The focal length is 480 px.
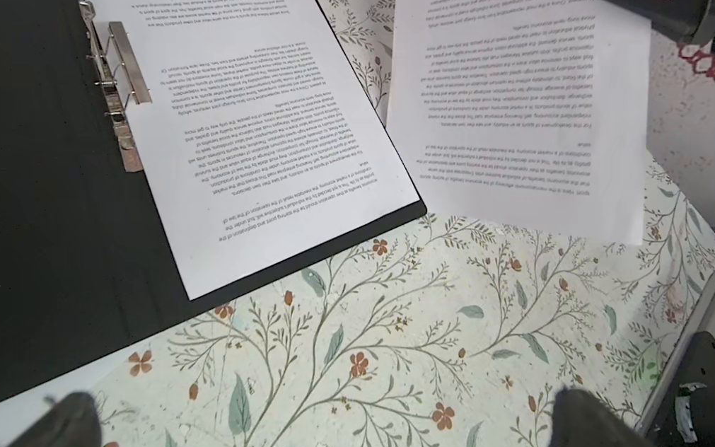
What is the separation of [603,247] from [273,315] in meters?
0.37

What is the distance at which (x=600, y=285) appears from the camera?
0.50m

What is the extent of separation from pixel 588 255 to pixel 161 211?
419 millimetres

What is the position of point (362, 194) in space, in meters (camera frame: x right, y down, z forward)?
(0.002, -0.026, 0.404)

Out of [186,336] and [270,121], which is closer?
[186,336]

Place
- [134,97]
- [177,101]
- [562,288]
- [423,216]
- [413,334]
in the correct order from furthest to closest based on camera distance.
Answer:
[562,288]
[423,216]
[413,334]
[177,101]
[134,97]

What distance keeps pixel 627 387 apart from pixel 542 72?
0.29m

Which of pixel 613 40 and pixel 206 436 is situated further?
pixel 613 40

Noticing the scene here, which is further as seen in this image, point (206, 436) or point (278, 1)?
point (278, 1)

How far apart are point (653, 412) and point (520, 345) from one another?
0.15 meters

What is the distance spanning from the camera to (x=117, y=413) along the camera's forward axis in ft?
0.92

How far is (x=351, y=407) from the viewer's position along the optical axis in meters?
0.34

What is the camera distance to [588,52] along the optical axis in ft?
1.09

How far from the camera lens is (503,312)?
1.420 ft

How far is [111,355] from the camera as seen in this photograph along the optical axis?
287 mm

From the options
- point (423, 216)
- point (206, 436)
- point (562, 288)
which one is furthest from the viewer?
point (562, 288)

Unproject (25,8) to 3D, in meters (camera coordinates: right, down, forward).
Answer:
(-0.249, -0.151, 0.325)

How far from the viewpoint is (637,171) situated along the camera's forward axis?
327mm

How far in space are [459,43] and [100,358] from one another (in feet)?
1.10

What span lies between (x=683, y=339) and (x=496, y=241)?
0.24 m

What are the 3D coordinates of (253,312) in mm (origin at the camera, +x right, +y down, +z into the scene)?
(-72, 54, 334)

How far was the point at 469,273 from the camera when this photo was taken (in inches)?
16.97

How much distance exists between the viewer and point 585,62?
33.4 cm
